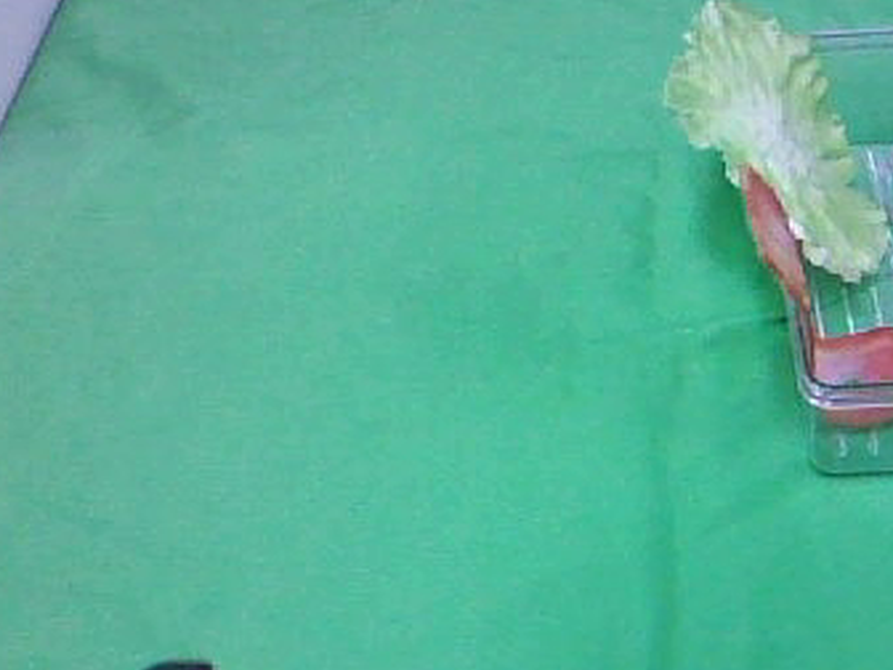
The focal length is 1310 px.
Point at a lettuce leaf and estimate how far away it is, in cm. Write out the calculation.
Position in the image: (748, 86)
Endpoints: (690, 30), (887, 228)
Apparent size = √((887 − 690)² + (228 − 30)²) = 279 px
True size ≈ 10.3 cm
Distance from the camera = focal length × true size ÷ apparent size = 1310 × 10.3 ÷ 279 = 48.4 cm
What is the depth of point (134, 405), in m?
0.473
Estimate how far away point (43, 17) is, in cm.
62.6
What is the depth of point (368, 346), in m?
0.489
